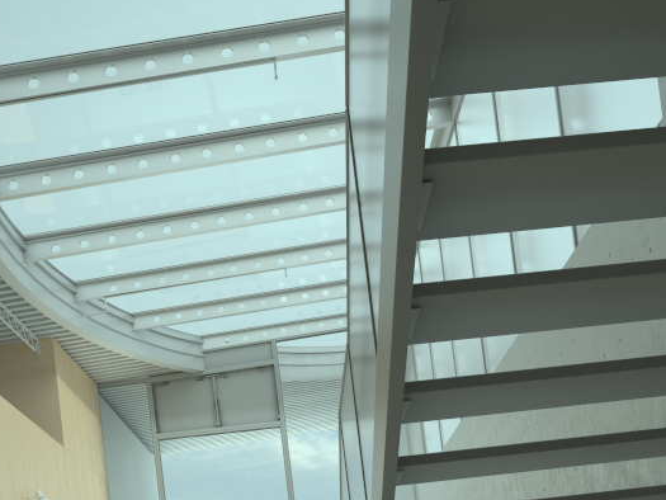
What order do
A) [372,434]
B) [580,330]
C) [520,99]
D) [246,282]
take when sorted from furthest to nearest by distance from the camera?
[246,282] → [520,99] → [580,330] → [372,434]

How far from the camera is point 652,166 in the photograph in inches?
113

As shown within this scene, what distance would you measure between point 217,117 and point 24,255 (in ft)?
10.3

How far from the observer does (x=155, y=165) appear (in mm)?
10836

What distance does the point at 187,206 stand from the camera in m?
12.3

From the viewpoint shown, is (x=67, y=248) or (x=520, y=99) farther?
(x=67, y=248)

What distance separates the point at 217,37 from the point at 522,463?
19.2ft

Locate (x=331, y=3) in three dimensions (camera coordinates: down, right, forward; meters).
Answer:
(-1.76, 0.00, 9.18)

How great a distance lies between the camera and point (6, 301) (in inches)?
500

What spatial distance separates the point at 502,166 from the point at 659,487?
219cm

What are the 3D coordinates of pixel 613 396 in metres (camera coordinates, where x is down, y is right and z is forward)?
(0.51, 1.02, 3.93)

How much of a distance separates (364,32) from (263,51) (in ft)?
20.9

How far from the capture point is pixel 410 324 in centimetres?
333

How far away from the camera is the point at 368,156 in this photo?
140 inches

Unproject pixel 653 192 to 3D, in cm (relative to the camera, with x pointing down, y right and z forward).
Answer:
(-14, 85, 303)

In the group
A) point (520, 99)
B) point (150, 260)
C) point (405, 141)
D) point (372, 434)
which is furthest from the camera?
point (150, 260)

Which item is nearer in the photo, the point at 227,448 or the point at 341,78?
the point at 341,78

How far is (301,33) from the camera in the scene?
30.8 ft

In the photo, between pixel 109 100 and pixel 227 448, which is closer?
pixel 109 100

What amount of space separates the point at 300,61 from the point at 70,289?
5.30 meters

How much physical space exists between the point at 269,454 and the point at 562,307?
13771mm

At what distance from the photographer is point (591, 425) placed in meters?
6.66

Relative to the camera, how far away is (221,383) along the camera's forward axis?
1714cm
